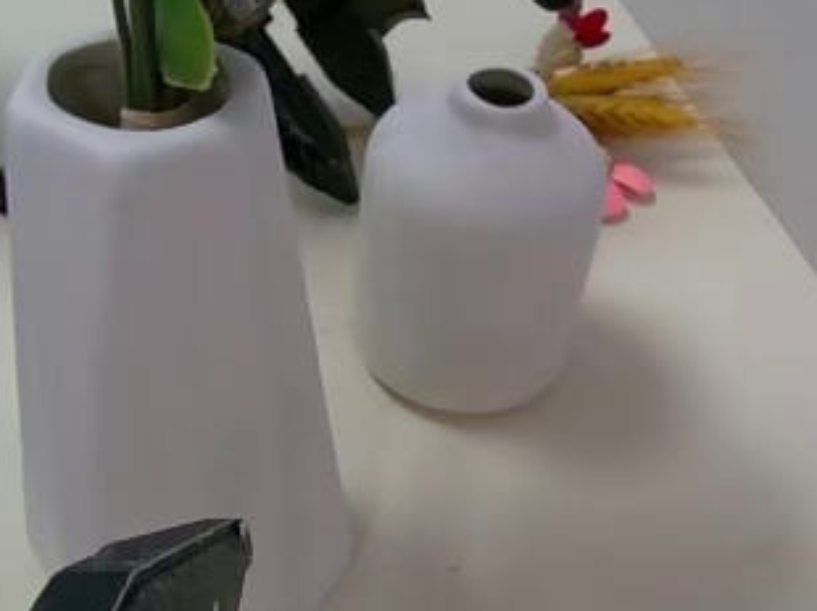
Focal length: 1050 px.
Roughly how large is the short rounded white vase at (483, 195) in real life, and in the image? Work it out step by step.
Actual size: about 9.9 cm
Edges: (469, 410), (492, 69)
Size in pixels = sqrt((492 - 469)^2 + (410 - 69)^2) = 342 px
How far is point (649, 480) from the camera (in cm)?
33.0
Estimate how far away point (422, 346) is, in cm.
30.3
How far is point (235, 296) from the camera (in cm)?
19.2
